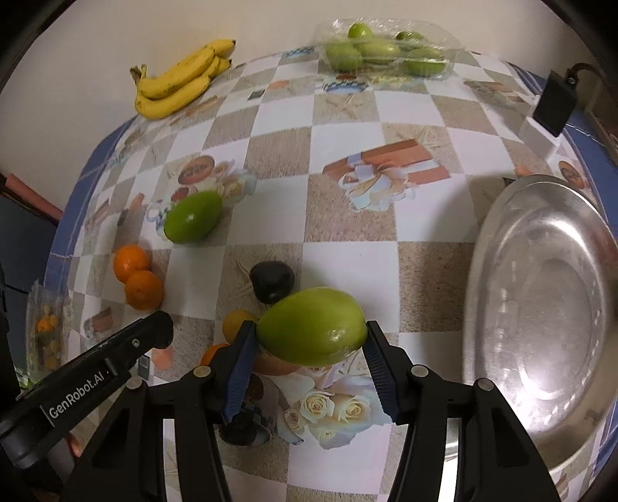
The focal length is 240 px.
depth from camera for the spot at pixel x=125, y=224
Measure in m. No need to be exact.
0.23 m
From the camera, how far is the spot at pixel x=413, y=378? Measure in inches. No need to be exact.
3 in
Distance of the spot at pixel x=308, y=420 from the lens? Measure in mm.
130 mm
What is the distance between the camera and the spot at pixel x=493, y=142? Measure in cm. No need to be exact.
15 cm
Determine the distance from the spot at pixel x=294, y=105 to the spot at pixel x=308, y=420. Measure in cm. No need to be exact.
29 cm
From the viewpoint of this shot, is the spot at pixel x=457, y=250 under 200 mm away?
Yep
